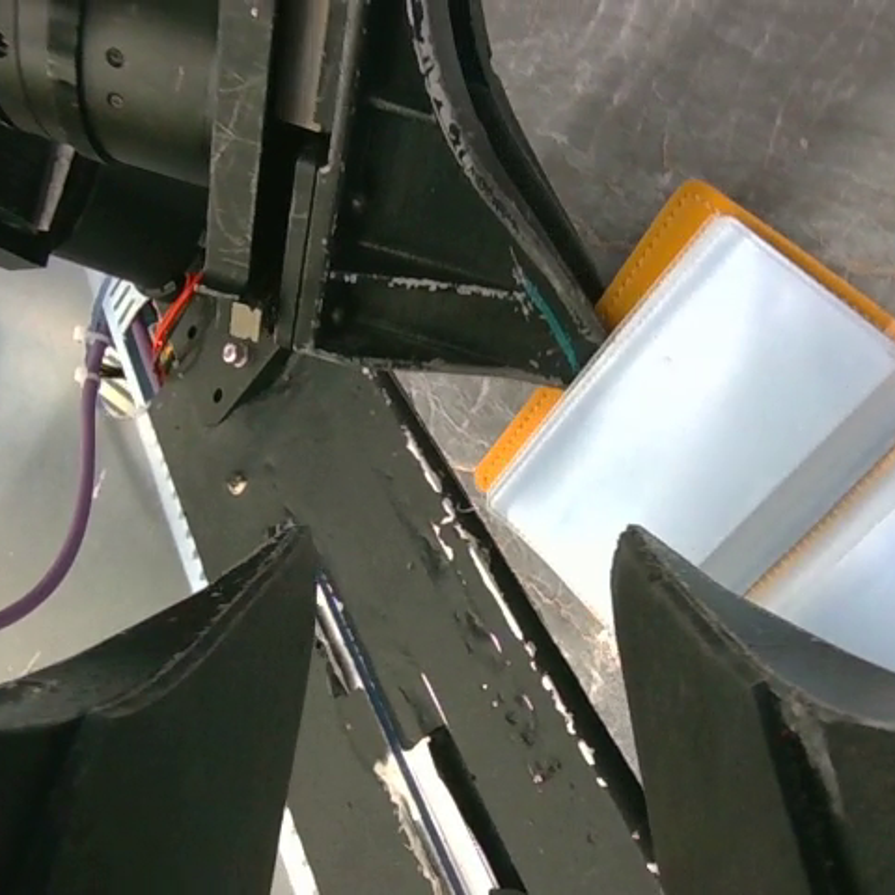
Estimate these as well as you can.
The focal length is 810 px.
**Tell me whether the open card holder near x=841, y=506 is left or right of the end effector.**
right

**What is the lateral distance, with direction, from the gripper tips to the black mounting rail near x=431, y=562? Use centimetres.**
left 1.1 centimeters

